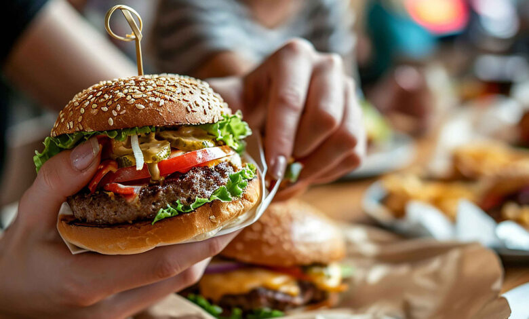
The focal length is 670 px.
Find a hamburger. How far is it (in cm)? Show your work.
Pixel: (154, 162)
Edge pixels: (38, 170), (243, 150)
Span in pixels = √((243 − 38)² + (170 − 150)²) = 206 px
Actual span ≈ 12.0 cm
Distance = focal length × actual span / span in pixels = 670 × 12.0 / 206 = 39.0 cm
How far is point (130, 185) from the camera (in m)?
0.391
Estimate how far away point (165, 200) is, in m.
0.388
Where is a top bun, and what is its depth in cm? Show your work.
Pixel: (140, 104)
Edge pixels: (59, 113), (220, 97)
Span in pixels = √((220 − 59)² + (113 − 97)²) = 162 px
Actual span ≈ 9.4 cm
Distance = focal length × actual span / span in pixels = 670 × 9.4 / 162 = 38.9 cm
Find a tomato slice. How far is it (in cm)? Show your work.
Pixel: (171, 165)
Edge pixels: (102, 181), (232, 150)
Span in pixels = √((232 − 102)² + (181 − 150)²) = 134 px
Actual span ≈ 7.8 cm
Distance = focal length × actual span / span in pixels = 670 × 7.8 / 134 = 39.0 cm
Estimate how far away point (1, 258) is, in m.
0.425
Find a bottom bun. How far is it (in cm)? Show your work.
Pixel: (161, 229)
Edge pixels: (65, 239), (258, 199)
Span in pixels = √((258 − 65)² + (239 − 199)²) = 197 px
Actual span ≈ 11.2 cm
Distance = focal length × actual span / span in pixels = 670 × 11.2 / 197 = 38.1 cm
